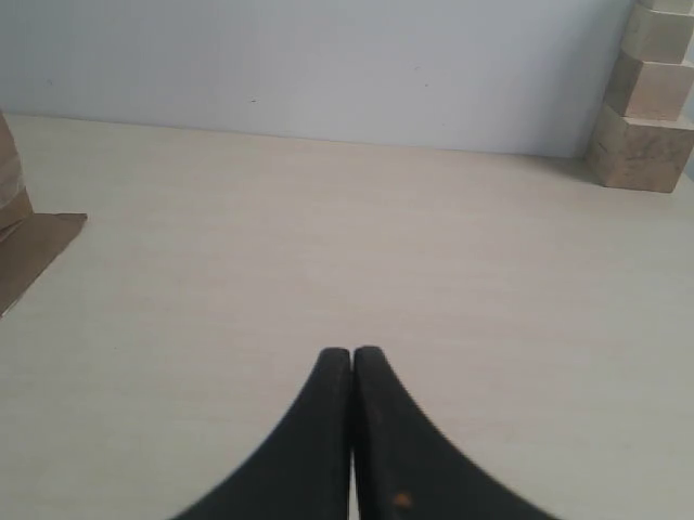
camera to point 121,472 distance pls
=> 28.4 cm
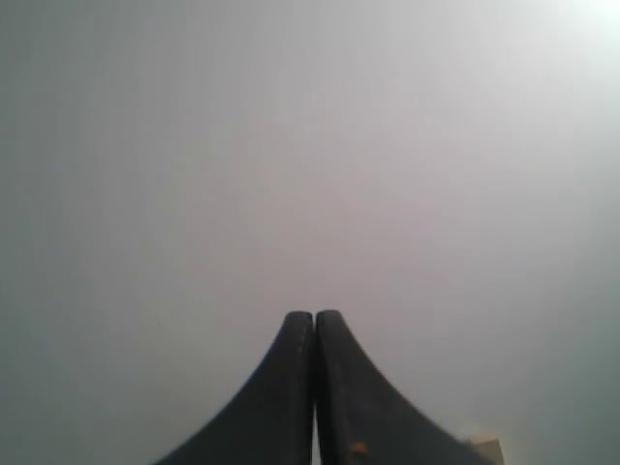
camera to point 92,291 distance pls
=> 72.9 cm
